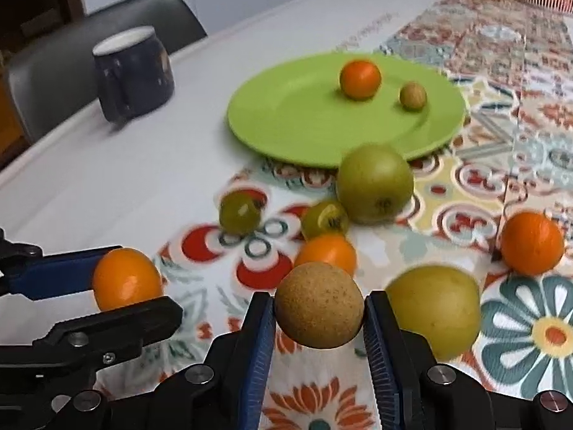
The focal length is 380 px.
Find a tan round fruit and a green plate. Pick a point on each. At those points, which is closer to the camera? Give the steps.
Tan round fruit: at (318, 303), depth ≈ 10.9 cm
Green plate: at (290, 113), depth ≈ 35.2 cm
Depths: 10.9 < 35.2
Closer to the camera: tan round fruit
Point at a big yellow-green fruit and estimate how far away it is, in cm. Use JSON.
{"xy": [435, 300], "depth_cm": 15.4}
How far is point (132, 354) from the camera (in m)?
0.111
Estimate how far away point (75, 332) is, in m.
0.097
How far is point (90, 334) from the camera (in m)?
0.101
